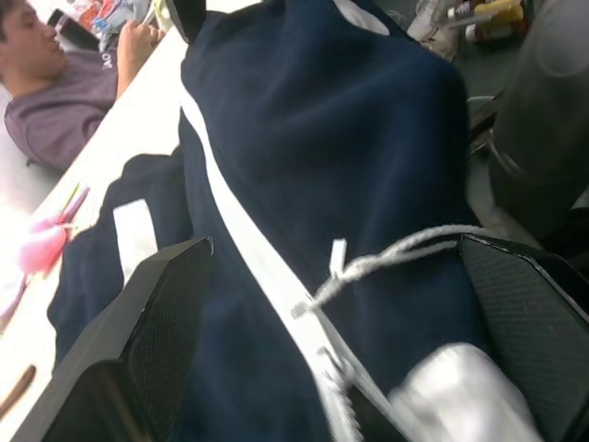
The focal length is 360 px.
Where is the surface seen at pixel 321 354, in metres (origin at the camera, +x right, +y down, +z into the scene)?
(0.007, 0.036, 0.099)

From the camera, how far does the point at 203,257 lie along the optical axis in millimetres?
96

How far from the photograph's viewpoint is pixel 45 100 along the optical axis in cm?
89.9

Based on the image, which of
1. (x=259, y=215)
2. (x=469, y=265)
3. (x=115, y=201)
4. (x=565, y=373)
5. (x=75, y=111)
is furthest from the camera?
(x=75, y=111)

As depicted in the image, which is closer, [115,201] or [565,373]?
[565,373]

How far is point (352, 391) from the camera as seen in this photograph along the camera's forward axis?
93mm

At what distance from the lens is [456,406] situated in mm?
80

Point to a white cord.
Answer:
(405,252)

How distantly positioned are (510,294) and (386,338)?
0.031 meters

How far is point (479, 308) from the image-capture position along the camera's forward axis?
0.293ft

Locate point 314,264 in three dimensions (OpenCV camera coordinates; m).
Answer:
(0.006, 0.013, 0.114)

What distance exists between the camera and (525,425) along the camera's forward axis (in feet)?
0.234

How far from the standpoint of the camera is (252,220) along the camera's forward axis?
0.132m

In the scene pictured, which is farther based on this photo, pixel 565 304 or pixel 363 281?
pixel 363 281

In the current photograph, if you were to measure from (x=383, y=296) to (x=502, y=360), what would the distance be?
0.031 meters

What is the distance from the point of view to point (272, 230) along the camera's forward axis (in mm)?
127

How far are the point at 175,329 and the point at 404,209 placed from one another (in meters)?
0.067
